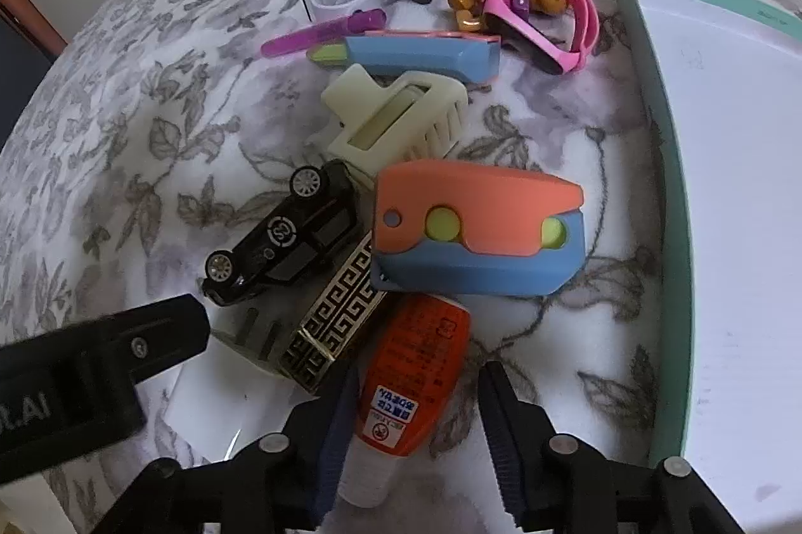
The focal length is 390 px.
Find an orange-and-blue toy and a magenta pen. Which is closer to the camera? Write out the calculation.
Orange-and-blue toy: at (454, 225), depth ≈ 11.5 cm
Magenta pen: at (366, 19), depth ≈ 17.2 cm
Depths: 11.5 < 17.2
Answer: orange-and-blue toy
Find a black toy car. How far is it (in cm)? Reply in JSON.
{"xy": [292, 242], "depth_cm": 13.2}
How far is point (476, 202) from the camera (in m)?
0.114
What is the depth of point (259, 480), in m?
0.063
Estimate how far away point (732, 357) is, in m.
0.108
